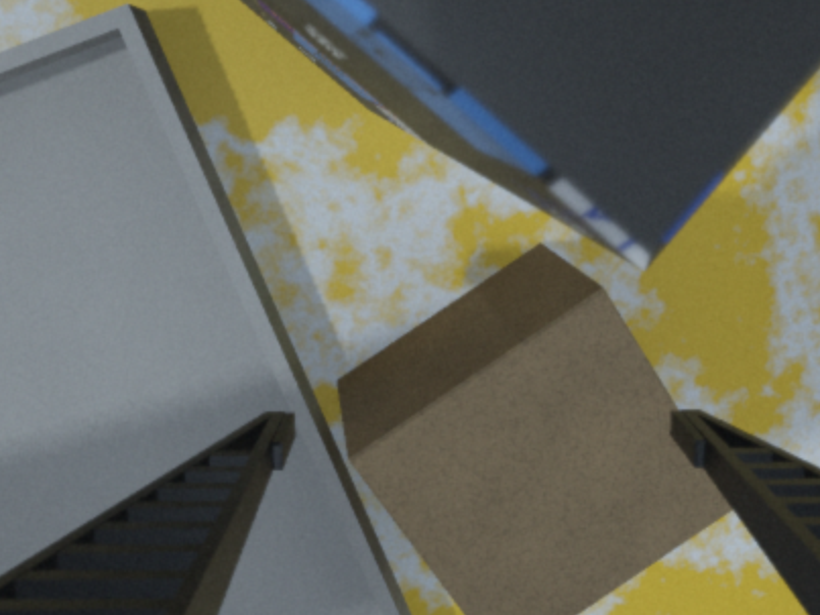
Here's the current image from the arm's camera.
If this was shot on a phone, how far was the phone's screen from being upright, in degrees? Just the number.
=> 74
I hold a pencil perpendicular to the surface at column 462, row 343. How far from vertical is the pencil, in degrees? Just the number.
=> 90
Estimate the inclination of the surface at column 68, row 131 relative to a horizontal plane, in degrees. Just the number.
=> 0
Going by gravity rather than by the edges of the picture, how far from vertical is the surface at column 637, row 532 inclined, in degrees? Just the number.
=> 90
